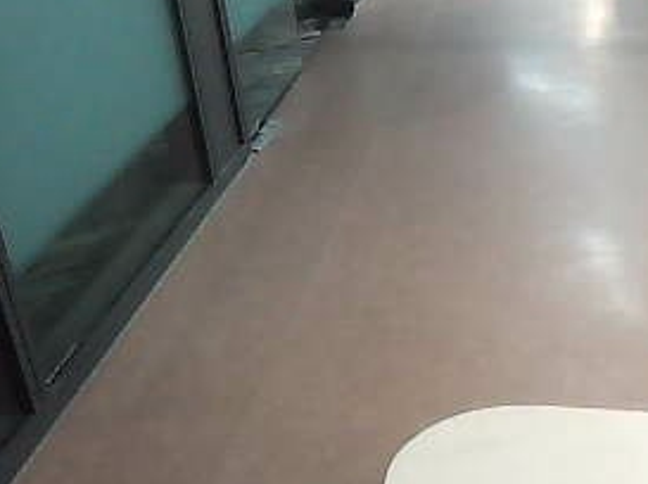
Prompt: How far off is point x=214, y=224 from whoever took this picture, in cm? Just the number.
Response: 253.0

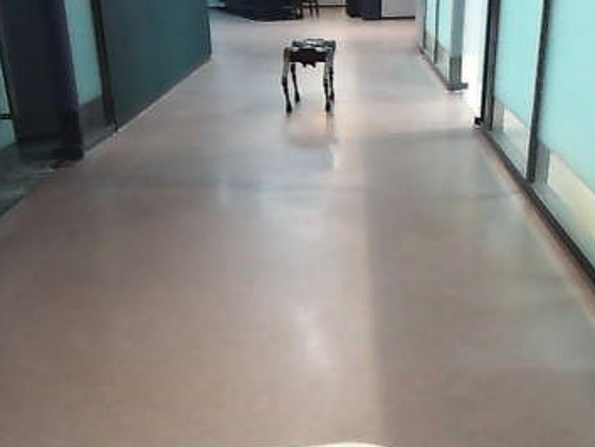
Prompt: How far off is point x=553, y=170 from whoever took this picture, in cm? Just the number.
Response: 312.1

